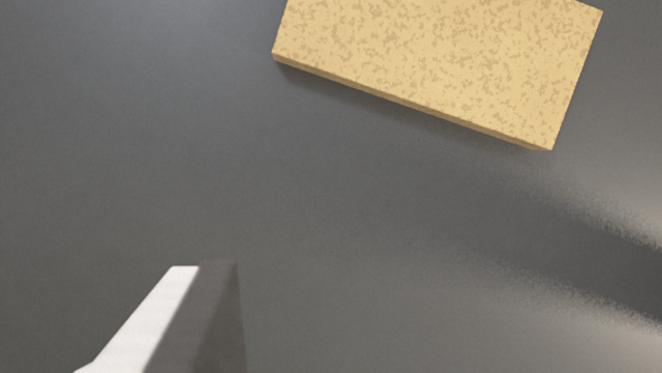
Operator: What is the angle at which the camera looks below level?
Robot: 83 deg
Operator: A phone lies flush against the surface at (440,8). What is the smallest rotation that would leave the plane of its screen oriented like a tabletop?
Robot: 0 deg
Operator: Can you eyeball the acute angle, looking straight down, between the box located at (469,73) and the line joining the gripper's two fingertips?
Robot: 19 deg
